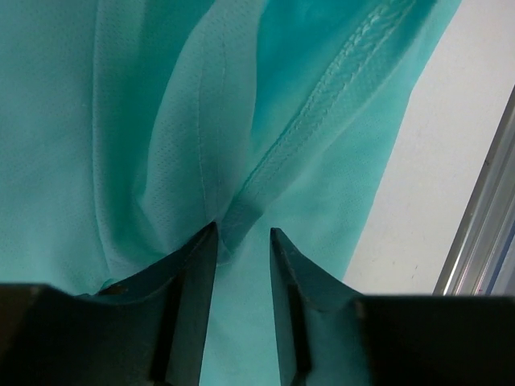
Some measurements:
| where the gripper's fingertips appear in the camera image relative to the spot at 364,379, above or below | Above. |
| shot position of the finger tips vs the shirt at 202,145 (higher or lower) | Lower. |
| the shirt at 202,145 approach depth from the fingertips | 2.3 centimetres. |
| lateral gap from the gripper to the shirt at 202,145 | Left: 1.8 centimetres. |
